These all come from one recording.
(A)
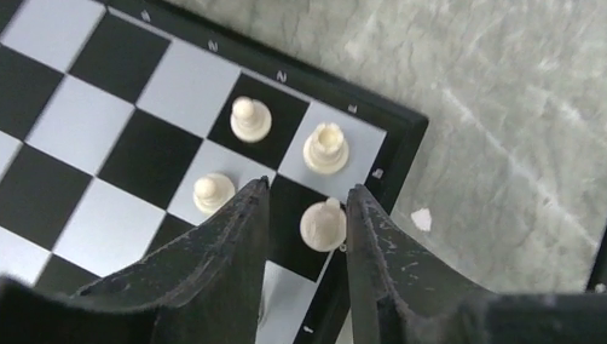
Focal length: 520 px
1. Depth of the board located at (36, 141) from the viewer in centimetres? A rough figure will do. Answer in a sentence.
The board located at (36, 141) appears at a camera distance of 21 cm.
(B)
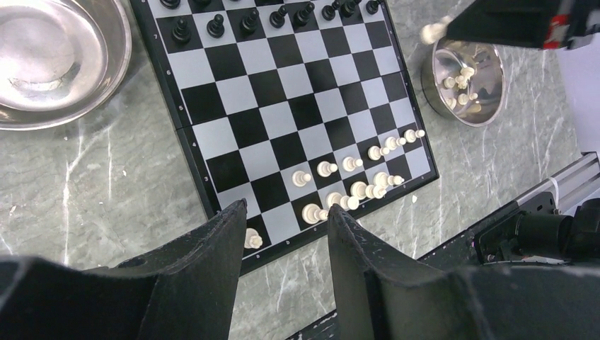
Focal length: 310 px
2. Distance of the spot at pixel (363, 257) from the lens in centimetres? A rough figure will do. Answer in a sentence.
The estimated depth of the spot at pixel (363, 257) from the camera is 8 cm.
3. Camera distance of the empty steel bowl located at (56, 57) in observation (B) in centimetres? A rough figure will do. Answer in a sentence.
The range from the camera to the empty steel bowl located at (56, 57) in observation (B) is 24 cm.
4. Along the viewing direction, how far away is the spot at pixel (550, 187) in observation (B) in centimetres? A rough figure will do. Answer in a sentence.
The depth of the spot at pixel (550, 187) in observation (B) is 52 cm.
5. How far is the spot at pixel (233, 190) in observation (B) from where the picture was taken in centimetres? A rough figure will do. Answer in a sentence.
The z-distance from the camera to the spot at pixel (233, 190) in observation (B) is 28 cm.
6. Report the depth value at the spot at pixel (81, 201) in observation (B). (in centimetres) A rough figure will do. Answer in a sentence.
The picture puts the spot at pixel (81, 201) in observation (B) at a depth of 24 cm.
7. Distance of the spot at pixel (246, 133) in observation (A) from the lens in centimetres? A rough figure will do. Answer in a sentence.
The z-distance from the camera to the spot at pixel (246, 133) in observation (A) is 20 cm.
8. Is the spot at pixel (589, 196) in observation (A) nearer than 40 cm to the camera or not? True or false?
true
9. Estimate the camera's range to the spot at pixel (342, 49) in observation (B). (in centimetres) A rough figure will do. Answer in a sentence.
The camera sees the spot at pixel (342, 49) in observation (B) at a depth of 34 cm.
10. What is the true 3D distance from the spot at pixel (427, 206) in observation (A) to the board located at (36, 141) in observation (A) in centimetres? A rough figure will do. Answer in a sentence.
The actual distance between the spot at pixel (427, 206) in observation (A) and the board located at (36, 141) in observation (A) is close to 16 cm.
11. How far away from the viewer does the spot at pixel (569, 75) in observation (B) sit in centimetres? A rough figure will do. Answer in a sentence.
The camera sees the spot at pixel (569, 75) in observation (B) at a depth of 57 cm.
